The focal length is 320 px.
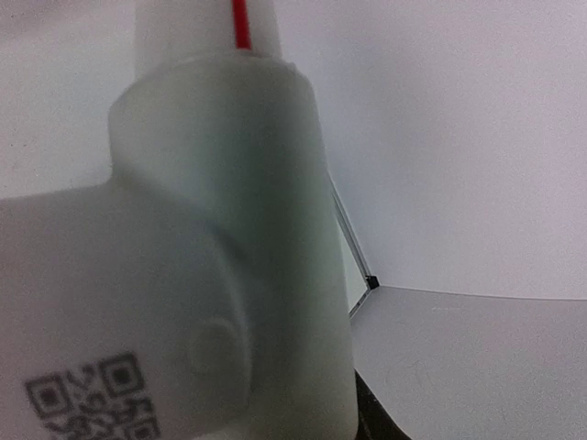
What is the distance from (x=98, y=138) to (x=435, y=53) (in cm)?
48.6

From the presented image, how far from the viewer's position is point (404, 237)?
614 mm

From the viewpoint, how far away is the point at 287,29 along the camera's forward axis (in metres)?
0.523

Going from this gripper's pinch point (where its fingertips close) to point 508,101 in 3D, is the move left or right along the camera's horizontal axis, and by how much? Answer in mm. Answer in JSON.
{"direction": "right", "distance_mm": 310}

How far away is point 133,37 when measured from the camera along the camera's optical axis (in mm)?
381

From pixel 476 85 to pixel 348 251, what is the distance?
428 mm

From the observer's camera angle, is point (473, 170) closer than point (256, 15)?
Yes

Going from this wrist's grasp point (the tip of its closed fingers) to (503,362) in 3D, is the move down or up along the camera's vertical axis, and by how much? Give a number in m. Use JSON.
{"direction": "down", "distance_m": 0.181}

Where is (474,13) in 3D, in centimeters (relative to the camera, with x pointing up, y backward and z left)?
(28.0, -31.1, -25.4)

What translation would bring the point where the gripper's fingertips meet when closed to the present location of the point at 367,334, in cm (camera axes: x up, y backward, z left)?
(-18.5, -52.1, -16.5)

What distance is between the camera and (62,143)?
325 millimetres

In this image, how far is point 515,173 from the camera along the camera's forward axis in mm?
393

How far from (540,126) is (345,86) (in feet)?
1.091

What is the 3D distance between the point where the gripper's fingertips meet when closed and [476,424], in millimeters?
438

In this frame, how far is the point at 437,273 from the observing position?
1.969 ft

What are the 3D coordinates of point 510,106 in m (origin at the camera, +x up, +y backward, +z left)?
(0.161, -0.350, -0.316)

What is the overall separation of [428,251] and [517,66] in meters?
0.387

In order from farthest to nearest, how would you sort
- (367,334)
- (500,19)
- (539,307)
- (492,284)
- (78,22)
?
(367,334) > (492,284) > (539,307) > (78,22) > (500,19)

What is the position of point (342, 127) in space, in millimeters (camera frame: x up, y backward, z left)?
(175, -573, -105)

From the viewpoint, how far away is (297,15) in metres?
0.490

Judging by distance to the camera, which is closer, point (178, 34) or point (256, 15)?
point (178, 34)

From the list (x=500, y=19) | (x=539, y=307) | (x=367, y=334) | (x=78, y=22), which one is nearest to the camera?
(x=500, y=19)

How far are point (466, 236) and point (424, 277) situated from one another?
0.152 m

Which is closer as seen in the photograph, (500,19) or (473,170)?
(500,19)

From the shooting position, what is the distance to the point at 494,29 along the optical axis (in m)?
0.306

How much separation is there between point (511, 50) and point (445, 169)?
8.88 inches

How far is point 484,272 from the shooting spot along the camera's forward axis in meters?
0.517
